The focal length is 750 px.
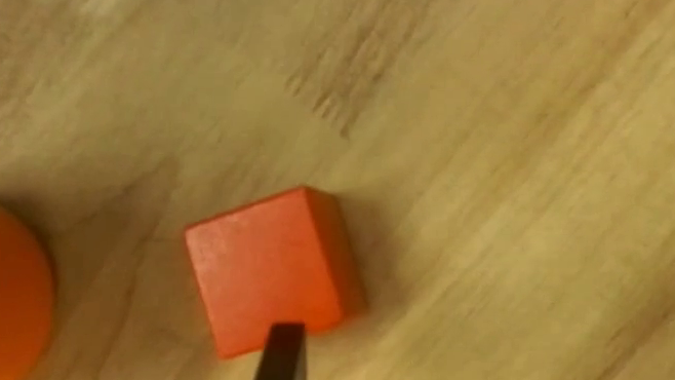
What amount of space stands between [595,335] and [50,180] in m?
0.15

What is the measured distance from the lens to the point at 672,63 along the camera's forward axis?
18.1 cm

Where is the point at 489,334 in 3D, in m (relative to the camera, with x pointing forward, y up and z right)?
(0.186, -0.036, 0.038)

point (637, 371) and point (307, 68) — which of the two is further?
point (307, 68)

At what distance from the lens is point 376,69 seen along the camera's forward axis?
0.20 meters

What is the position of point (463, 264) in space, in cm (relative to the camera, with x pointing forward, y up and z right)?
(18.9, -1.9, 3.2)

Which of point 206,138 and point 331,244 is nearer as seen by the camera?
point 331,244

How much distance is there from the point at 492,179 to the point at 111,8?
11.5 centimetres

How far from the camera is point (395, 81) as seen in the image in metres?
0.20

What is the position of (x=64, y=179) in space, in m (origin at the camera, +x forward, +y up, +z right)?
(0.216, 0.003, -0.077)

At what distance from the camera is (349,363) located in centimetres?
19.3

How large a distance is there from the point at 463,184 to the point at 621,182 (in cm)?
3.8

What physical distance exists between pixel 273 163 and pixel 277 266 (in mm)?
42

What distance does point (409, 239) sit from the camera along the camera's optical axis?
0.630ft

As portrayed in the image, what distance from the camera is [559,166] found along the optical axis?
0.18 metres

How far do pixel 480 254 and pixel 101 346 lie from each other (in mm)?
108

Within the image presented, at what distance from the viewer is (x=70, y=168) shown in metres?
0.21

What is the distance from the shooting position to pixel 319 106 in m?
0.20

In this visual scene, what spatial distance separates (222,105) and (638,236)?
0.11m

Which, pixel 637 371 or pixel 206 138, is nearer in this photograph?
pixel 637 371

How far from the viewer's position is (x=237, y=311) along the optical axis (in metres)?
0.17
